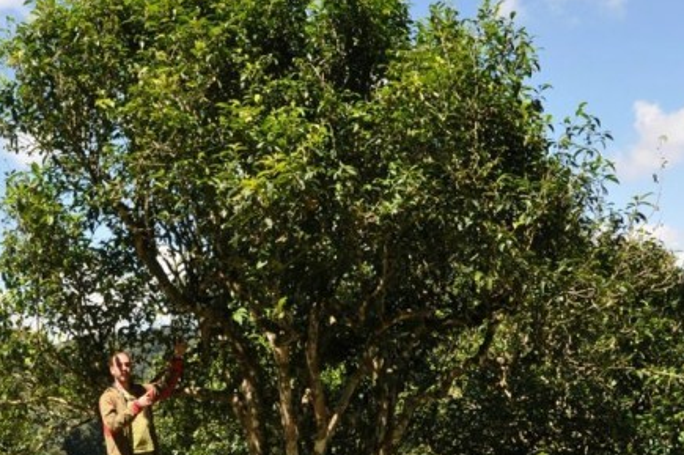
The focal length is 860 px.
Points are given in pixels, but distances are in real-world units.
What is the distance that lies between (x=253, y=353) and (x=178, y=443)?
394cm

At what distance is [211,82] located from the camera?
1086 cm

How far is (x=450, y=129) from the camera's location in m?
10.2

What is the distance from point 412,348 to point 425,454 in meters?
5.06

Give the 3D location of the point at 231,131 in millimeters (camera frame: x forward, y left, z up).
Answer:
(10139, 1303, 1134)

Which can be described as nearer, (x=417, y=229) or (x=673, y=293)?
(x=417, y=229)

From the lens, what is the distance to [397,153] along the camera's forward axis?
33.3 ft

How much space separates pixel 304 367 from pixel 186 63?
16.6 ft

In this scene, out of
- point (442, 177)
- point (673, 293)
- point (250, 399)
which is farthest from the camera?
point (673, 293)

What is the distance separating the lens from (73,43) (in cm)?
1140

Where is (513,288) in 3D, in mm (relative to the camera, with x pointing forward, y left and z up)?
(11368, -2166, -792)

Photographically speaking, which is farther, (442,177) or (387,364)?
(387,364)

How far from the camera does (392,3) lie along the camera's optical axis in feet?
40.2

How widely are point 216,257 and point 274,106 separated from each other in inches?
83.3

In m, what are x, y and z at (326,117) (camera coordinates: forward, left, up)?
(10.33, 0.20, 1.30)

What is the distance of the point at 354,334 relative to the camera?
12.9 m

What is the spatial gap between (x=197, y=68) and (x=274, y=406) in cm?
572

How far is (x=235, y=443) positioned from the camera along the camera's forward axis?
17.2m

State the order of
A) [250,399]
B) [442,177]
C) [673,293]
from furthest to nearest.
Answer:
[673,293], [250,399], [442,177]

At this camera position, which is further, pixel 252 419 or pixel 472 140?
pixel 252 419

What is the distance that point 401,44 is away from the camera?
12.4m

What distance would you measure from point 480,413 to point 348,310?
159 inches

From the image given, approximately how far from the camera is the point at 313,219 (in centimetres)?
1026
